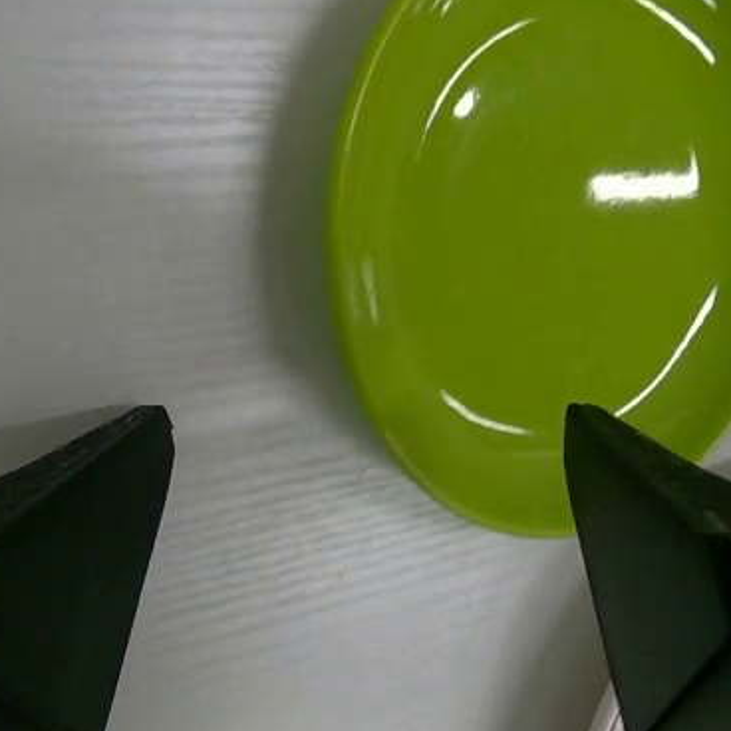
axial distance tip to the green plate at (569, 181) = 6.9 cm
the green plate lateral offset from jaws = 5.0 cm right
